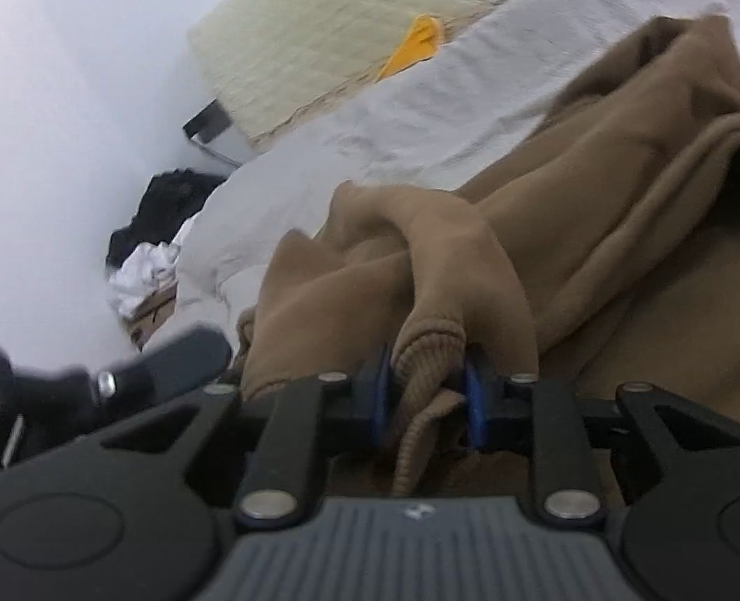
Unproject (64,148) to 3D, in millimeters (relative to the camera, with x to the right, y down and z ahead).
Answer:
(-920, -413, 1297)

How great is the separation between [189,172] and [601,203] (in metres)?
1.411

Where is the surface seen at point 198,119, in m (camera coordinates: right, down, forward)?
(-0.501, -0.499, 1.356)

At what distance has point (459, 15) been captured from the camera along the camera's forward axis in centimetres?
94.8

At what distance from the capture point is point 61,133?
4.240ft

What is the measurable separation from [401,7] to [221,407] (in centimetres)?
110.1

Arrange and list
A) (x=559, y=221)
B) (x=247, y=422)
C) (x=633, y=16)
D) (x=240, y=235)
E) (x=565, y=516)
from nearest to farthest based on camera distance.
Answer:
(x=565, y=516), (x=247, y=422), (x=559, y=221), (x=633, y=16), (x=240, y=235)

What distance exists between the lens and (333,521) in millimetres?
59

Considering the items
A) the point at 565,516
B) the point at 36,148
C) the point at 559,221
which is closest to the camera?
the point at 565,516

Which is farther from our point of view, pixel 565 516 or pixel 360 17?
pixel 360 17

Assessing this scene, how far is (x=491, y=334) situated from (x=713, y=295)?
7.10 inches

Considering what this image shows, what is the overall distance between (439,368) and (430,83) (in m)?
0.734

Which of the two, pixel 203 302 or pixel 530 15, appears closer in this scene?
pixel 530 15

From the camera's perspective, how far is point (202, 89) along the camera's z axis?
1278 millimetres

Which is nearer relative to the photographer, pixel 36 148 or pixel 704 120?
pixel 704 120

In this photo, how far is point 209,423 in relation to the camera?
82 mm

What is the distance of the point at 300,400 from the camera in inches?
3.57

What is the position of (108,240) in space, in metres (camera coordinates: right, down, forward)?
(-0.780, -0.154, 1.393)

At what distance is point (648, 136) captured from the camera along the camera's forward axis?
28.7 cm

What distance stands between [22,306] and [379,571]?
4.571 feet

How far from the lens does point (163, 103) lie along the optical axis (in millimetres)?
1337

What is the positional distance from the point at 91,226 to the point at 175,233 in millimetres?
294

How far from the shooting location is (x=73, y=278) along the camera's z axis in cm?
126.7
